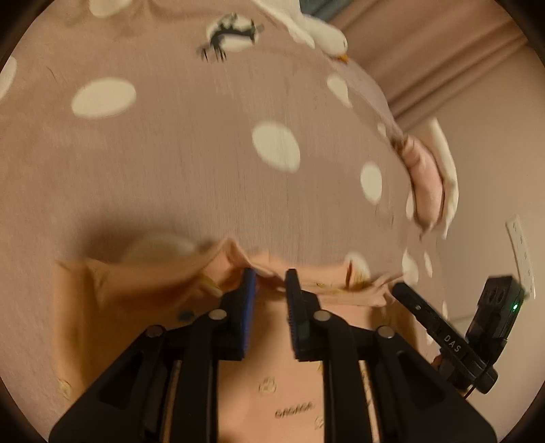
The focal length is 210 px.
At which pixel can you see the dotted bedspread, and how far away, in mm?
[204,170], 168 mm

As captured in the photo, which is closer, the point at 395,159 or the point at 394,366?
the point at 394,366

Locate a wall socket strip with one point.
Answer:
(520, 252)

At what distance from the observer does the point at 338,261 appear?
22.6 centimetres

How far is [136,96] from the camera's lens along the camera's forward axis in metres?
0.145

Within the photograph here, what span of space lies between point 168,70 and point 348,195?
0.290 meters

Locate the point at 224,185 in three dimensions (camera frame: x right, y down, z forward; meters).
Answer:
(-0.042, -0.032, 0.176)

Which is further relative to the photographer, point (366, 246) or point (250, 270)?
point (366, 246)

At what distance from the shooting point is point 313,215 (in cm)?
22.8

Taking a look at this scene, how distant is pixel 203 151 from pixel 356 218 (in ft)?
0.726

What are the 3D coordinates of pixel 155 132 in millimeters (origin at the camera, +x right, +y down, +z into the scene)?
(-103, -79, 150)

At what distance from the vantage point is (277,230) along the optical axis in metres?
0.192

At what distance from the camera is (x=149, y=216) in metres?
0.127

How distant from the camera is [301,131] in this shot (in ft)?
0.858

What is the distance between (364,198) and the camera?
1.054 ft

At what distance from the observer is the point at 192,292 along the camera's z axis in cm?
11.9

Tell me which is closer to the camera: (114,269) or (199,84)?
(114,269)

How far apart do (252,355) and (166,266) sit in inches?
3.24

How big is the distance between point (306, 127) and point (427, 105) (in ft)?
4.510
